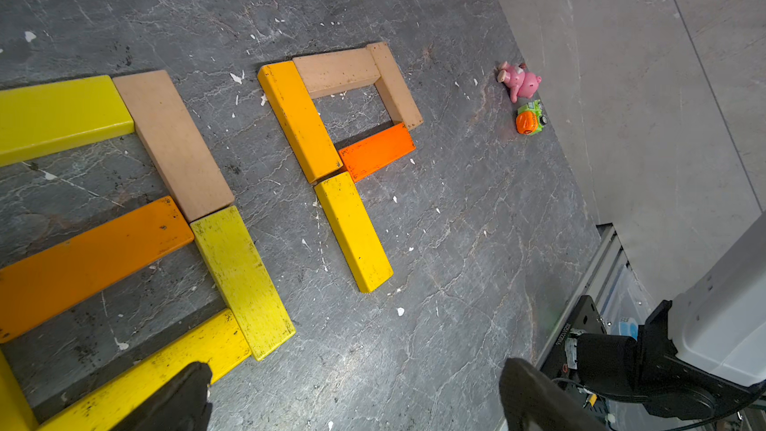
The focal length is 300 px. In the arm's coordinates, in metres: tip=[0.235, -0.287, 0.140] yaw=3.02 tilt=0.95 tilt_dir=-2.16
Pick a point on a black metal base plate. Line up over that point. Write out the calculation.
Black metal base plate: pixel (565, 335)
Spot straight below the gripper: (260, 356)
Gap right in the image ≈ 0.392 m
Gap up in the image ≈ 0.005 m
Image right, in the arm's axes = (cos(yaw), sin(yaw)) = (cos(3.02), sin(3.02)) = (-0.993, 0.121)
Image up, in the arm's axes = (-sin(yaw), cos(yaw)) = (-0.121, -0.993)
Move = gap right · image right + gap up · image up = 0.392 · (-0.993, 0.121) + 0.005 · (-0.121, -0.993) = (-0.390, 0.042) m
New position = tip + move = (0.235, -0.287) + (-0.390, 0.042) = (-0.155, -0.245) m
Length of the move = √((-0.390)² + 0.042²) = 0.392 m
Lined up before moving (within 0.02 m)? 0.392 ≥ 0.02, so no
